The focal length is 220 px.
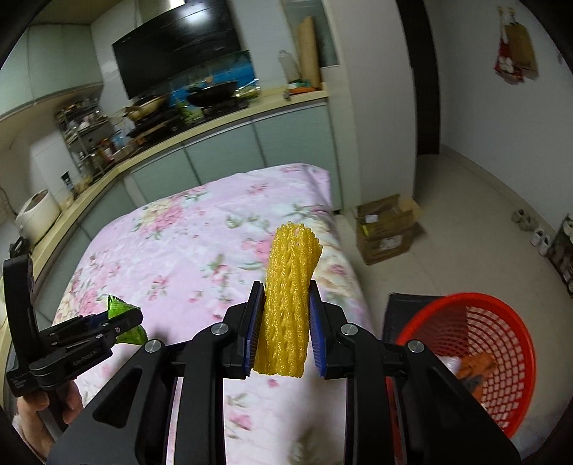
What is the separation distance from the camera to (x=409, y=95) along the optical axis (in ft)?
2.225

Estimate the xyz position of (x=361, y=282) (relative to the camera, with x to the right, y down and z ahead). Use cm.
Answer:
(36.6, 22.4, 99.6)

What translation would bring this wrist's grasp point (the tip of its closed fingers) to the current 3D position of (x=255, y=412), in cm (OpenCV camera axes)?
(-2.6, 11.6, 1.4)

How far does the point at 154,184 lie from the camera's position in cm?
105.1

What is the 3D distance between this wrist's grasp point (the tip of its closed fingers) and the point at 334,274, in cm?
12.8

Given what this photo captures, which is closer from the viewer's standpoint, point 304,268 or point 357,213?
point 304,268

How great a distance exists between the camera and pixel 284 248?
0.118m

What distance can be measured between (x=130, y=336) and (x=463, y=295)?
0.368 meters

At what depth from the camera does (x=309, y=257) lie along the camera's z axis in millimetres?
116

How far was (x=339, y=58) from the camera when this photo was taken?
0.607 meters

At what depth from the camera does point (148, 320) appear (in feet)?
0.820

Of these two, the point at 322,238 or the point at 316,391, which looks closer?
the point at 316,391

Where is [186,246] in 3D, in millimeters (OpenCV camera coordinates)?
(-167, 19, 350)

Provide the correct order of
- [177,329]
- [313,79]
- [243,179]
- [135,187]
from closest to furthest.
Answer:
1. [177,329]
2. [243,179]
3. [313,79]
4. [135,187]

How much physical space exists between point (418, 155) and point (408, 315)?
2.025 metres

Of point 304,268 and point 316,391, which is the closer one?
point 304,268

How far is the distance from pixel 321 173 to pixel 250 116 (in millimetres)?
654

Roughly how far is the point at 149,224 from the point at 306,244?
18.02 inches

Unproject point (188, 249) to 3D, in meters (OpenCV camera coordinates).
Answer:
(-0.158, 0.024, 0.341)

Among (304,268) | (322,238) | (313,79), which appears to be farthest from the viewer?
(313,79)

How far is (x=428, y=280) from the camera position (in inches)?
34.73

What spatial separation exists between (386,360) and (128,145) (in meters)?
1.670

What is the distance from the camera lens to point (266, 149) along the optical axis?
105.0cm

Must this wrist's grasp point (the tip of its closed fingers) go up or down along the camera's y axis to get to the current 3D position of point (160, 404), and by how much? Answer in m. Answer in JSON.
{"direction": "down", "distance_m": 0.017}

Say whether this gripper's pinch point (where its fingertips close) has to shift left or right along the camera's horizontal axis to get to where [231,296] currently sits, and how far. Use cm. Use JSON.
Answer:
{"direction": "left", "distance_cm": 6.4}

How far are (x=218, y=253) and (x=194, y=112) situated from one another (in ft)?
4.789

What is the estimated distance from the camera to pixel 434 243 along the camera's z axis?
3.358ft
